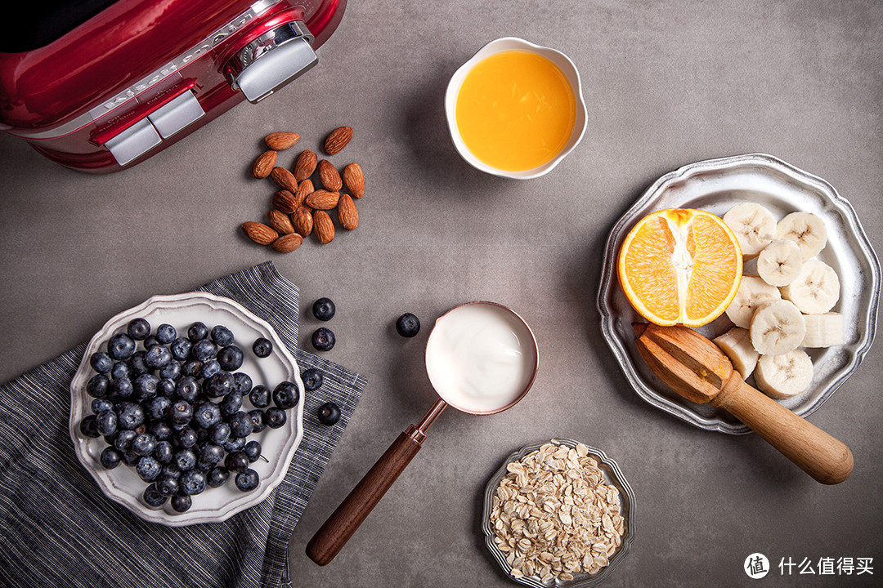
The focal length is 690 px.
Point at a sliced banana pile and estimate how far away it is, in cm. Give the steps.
Pixel: (782, 299)
Opposite edges: (782, 398), (785, 216)
Apparent size = √((785 − 782)² + (398 − 216)²) = 182 px
Actual size ≈ 12.5 cm
Distance = focal length × actual size ÷ apparent size = 690 × 12.5 ÷ 182 = 47.4 cm
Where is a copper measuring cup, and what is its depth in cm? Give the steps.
Pixel: (412, 442)
Opposite edges: (311, 558), (521, 318)
Apparent size = √((521 − 311)² + (558 − 318)²) = 319 px
Actual size ≈ 20.5 cm
Distance = focal length × actual size ÷ apparent size = 690 × 20.5 ÷ 319 = 44.3 cm
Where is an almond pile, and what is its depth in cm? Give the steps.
Pixel: (307, 193)
Opposite edges: (271, 246), (350, 126)
Apparent size = √((350 − 271)² + (246 − 126)²) = 144 px
Actual size ≈ 10.0 cm
Distance = focal length × actual size ÷ apparent size = 690 × 10.0 ÷ 144 = 47.9 cm
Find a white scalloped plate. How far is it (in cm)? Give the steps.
Pixel: (253, 366)
Opposite edges: (154, 521), (233, 300)
Apparent size = √((233 − 154)² + (521 − 300)²) = 235 px
Actual size ≈ 14.9 cm
Distance = focal length × actual size ÷ apparent size = 690 × 14.9 ÷ 235 = 43.7 cm
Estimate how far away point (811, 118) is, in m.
0.504
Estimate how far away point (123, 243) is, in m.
0.478
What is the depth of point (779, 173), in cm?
48.4
